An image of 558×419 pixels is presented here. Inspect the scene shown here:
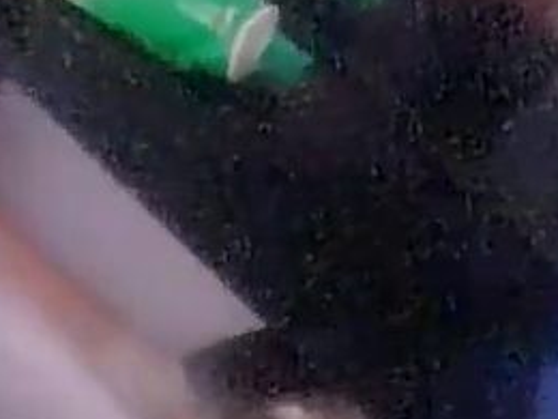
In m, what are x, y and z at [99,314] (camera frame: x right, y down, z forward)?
(-0.094, 0.055, 0.642)

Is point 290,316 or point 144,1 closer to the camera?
point 144,1

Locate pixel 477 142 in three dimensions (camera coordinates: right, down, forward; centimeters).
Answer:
(8.6, -2.9, 53.3)

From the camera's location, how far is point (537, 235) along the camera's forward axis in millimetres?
540

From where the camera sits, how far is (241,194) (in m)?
0.55

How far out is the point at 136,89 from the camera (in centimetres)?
52.2

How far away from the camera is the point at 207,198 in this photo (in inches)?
21.54

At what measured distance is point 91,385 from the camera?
2.073 ft

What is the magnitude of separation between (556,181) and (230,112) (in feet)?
0.48

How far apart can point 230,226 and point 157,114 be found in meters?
0.06

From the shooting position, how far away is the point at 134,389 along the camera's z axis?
24.92 inches

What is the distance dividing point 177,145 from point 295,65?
6.6 cm

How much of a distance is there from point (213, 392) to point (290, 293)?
60 millimetres

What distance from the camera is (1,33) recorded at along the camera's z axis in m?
0.51

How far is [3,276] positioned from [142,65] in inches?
6.98

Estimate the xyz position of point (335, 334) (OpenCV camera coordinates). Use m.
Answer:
(0.026, 0.057, 0.561)

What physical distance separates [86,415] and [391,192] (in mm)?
208

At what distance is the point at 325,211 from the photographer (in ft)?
1.80

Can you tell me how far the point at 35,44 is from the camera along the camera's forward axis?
20.11 inches
